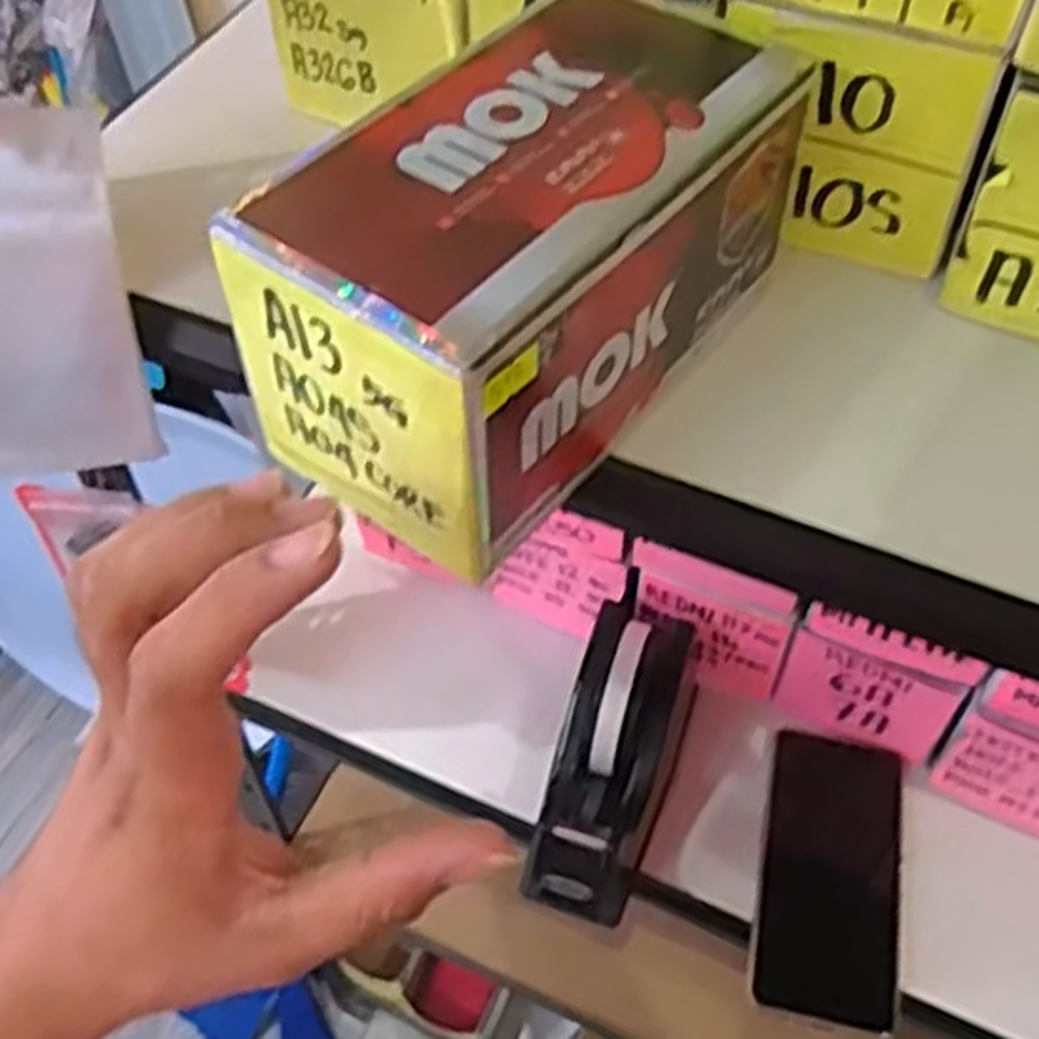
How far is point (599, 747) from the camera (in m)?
0.607
